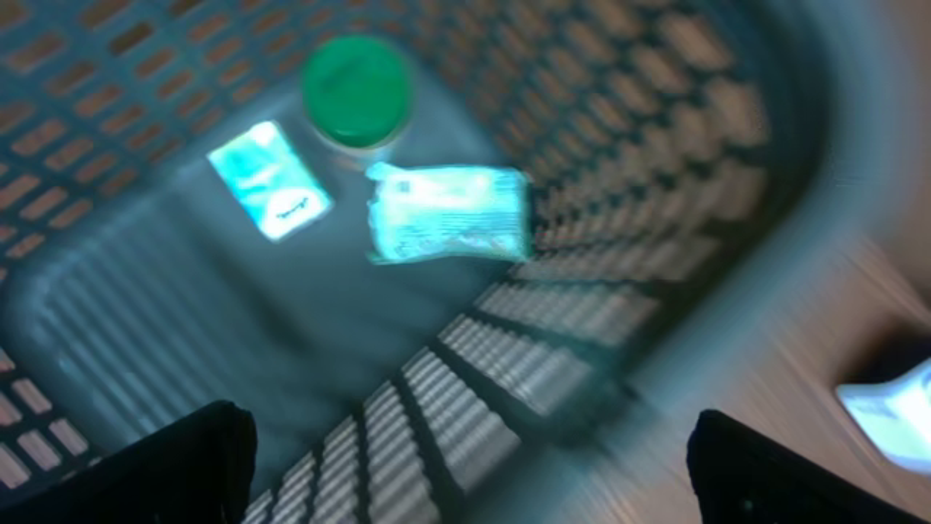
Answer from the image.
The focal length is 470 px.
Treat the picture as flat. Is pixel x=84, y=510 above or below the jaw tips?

In the picture, pixel x=84, y=510 is below the jaw tips.

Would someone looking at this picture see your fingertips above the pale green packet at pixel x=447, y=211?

No.

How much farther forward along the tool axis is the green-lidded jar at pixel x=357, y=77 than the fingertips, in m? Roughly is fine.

Around 0.25 m forward.

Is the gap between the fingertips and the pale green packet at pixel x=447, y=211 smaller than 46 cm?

yes

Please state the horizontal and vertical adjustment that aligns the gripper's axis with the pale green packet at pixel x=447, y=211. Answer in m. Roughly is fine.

It's 0.02 m left and 0.05 m down in the gripper's frame.

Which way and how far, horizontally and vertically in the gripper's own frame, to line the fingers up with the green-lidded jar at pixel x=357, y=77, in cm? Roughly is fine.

The sideways and vertical offset from the gripper's axis to the green-lidded jar at pixel x=357, y=77 is 7 cm left and 5 cm up.

